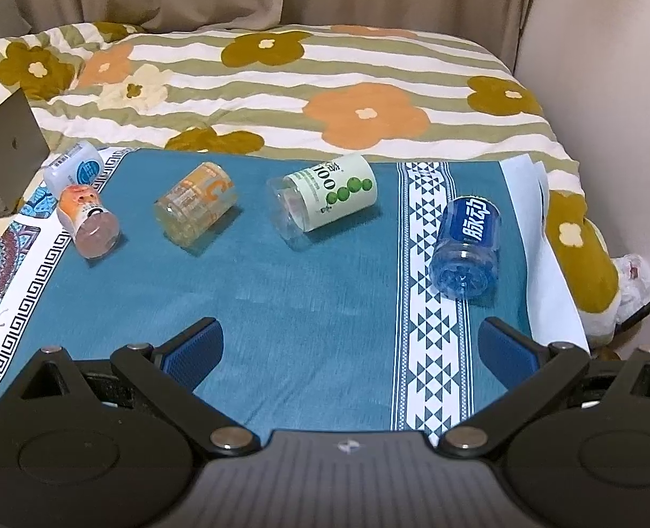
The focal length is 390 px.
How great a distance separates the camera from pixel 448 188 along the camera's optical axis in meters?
0.47

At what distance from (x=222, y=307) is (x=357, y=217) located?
179 millimetres

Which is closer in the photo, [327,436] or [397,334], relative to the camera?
[327,436]

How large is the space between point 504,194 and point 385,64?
73.6 cm

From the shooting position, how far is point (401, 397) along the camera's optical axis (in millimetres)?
321

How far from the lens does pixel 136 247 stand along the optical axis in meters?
0.42

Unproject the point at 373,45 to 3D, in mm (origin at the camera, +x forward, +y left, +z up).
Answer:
(1085, -144, 663)

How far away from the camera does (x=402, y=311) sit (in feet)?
1.22

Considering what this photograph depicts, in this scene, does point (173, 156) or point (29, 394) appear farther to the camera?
point (173, 156)

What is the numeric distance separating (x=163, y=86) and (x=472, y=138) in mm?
858

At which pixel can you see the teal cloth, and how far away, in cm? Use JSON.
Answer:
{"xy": [320, 294], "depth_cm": 38.5}

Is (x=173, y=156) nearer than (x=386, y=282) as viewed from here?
No

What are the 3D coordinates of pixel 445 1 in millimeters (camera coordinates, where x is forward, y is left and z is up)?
(1213, -445, 977)

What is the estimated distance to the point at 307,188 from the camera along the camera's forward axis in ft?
1.27

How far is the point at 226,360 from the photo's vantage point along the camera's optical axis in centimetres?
34.3

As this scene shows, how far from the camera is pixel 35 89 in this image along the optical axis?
3.168 feet

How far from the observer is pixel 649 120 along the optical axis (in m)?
0.61

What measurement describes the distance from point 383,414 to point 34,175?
97.2 cm
